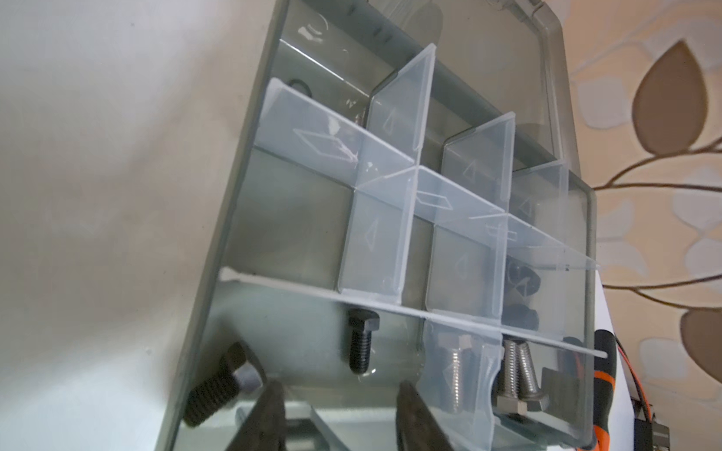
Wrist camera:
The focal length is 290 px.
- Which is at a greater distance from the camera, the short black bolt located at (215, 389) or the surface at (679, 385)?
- the surface at (679, 385)
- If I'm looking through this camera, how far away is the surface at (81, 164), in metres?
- 0.114 m
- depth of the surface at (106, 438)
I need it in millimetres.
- 109 mm
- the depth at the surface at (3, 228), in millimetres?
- 99 mm
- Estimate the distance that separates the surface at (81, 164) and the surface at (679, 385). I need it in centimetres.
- 67.9 cm
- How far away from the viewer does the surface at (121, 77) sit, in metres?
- 0.125 m
